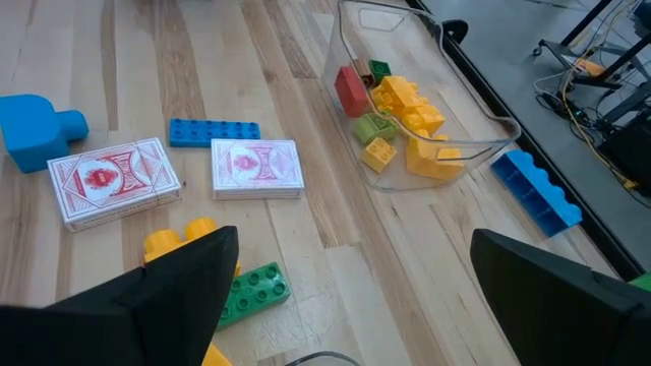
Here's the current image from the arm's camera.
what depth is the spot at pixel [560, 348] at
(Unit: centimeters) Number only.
7.2
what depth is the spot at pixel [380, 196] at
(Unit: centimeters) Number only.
40.0
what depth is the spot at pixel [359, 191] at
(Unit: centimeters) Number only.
39.5
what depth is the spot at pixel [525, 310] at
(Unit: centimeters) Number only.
8.3
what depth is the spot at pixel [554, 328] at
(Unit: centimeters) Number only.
7.4
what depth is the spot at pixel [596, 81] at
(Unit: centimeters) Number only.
293.2
